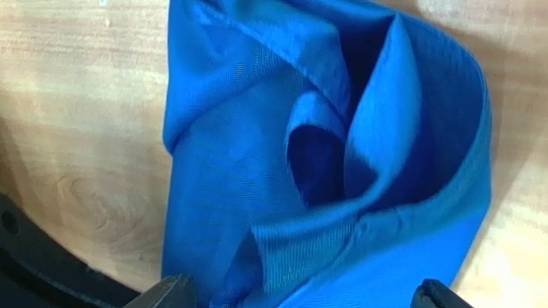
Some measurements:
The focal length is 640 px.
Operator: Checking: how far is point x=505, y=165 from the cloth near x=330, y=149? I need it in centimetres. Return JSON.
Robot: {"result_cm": 5.0}
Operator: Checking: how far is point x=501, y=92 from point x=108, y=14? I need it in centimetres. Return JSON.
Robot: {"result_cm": 14.1}
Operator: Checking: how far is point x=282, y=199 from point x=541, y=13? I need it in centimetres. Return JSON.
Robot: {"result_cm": 9.3}
